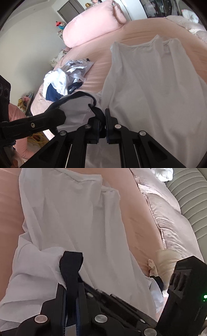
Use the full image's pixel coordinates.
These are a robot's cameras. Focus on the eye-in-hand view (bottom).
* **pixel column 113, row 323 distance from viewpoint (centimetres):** 8
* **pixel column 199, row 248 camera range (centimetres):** 90
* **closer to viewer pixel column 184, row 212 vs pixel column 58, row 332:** pixel column 58, row 332
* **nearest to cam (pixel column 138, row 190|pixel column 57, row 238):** pixel column 57, row 238
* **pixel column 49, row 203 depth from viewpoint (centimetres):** 27
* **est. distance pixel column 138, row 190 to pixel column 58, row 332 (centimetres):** 82
